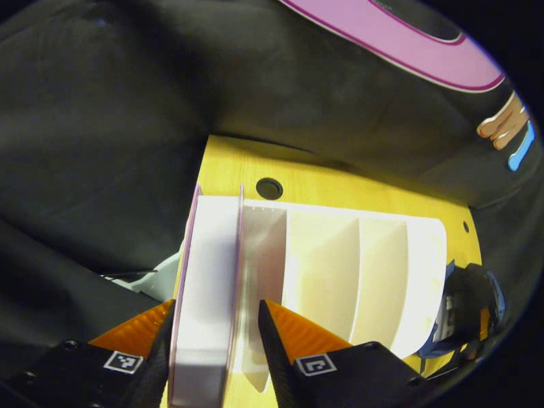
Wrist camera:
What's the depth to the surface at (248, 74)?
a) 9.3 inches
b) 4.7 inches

a

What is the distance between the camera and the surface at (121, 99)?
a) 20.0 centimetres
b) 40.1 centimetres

a

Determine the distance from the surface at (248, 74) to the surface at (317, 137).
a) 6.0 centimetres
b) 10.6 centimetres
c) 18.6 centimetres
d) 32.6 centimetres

c

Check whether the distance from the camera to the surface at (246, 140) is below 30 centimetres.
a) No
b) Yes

a

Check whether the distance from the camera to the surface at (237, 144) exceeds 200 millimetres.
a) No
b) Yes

b

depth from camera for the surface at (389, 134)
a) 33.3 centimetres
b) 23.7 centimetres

a

